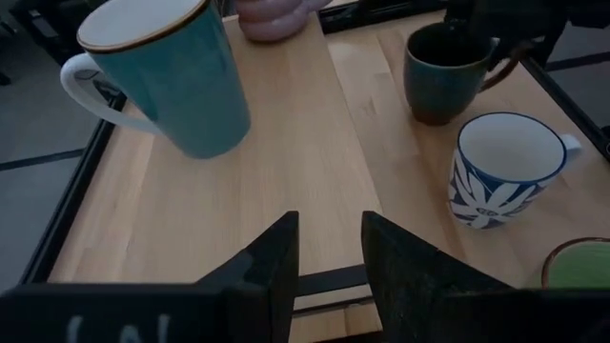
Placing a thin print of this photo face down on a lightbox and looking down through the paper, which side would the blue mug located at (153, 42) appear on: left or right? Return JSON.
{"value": "right"}

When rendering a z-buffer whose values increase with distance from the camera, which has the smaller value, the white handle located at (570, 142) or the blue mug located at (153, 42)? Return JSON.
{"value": "the blue mug"}

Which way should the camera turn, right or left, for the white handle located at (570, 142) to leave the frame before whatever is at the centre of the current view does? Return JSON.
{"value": "left"}

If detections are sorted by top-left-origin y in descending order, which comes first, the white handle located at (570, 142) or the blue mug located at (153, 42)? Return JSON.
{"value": "the white handle"}

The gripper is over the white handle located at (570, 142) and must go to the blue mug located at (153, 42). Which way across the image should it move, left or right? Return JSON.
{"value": "left"}

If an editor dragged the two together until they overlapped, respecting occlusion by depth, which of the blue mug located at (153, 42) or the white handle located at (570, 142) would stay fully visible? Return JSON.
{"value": "the blue mug"}

